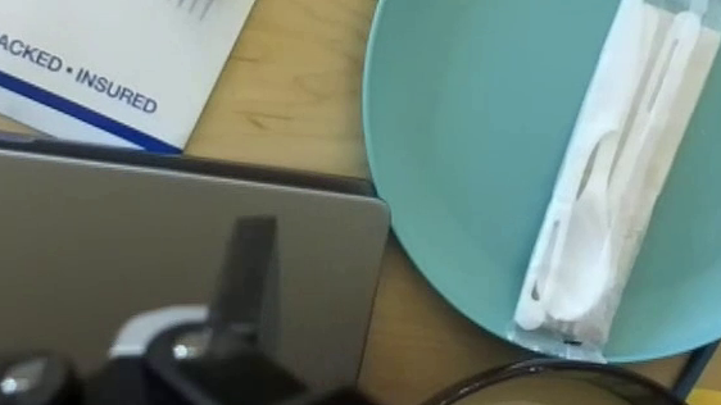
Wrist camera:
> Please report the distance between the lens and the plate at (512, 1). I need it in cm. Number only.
43.2
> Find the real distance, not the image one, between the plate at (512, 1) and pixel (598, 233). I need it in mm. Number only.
119
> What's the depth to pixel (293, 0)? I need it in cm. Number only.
41.0
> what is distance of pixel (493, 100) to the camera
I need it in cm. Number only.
44.2
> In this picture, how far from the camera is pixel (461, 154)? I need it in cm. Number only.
44.5
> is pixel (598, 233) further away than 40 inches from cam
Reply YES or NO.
NO
